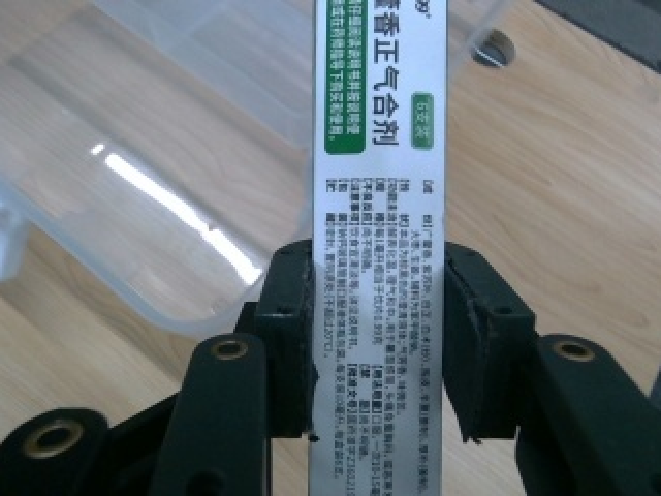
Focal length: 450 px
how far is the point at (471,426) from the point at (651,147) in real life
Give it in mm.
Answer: 434
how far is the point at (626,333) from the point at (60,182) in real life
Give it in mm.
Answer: 442
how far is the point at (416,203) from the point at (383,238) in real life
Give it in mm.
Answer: 10
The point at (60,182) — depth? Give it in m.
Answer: 0.34
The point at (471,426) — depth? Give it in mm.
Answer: 77
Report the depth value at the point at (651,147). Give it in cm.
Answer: 40
